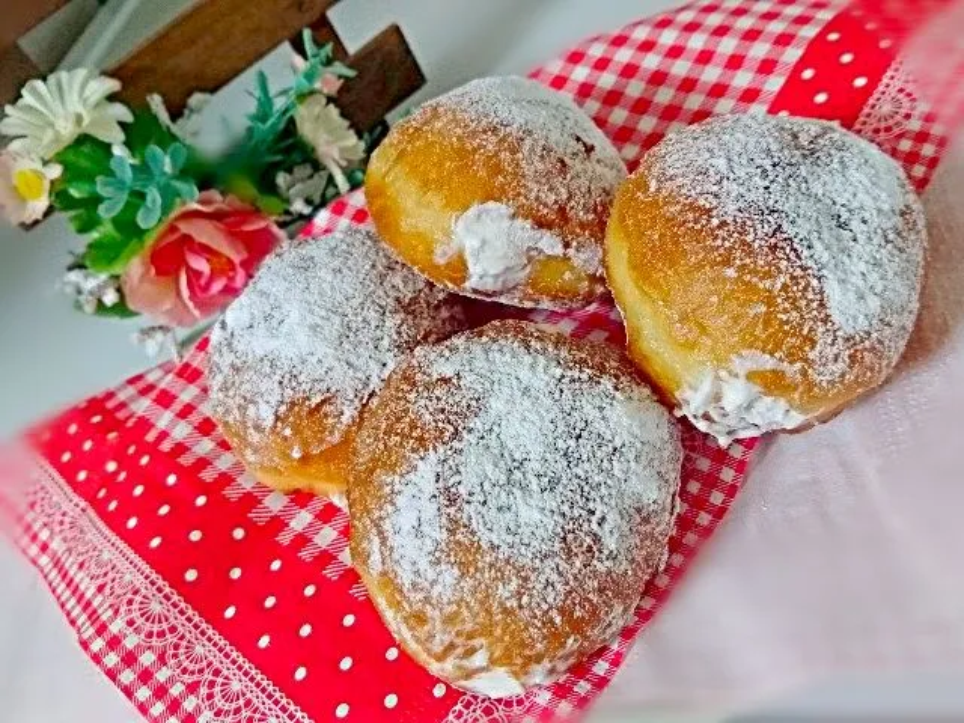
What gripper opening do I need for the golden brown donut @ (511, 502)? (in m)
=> 0.084 meters
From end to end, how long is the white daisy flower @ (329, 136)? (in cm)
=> 3.1 centimeters
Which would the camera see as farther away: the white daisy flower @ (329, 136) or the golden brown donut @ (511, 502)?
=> the white daisy flower
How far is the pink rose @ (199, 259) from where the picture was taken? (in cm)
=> 50.8 centimeters
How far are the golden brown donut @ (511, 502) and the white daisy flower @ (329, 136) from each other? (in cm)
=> 18.1 centimeters
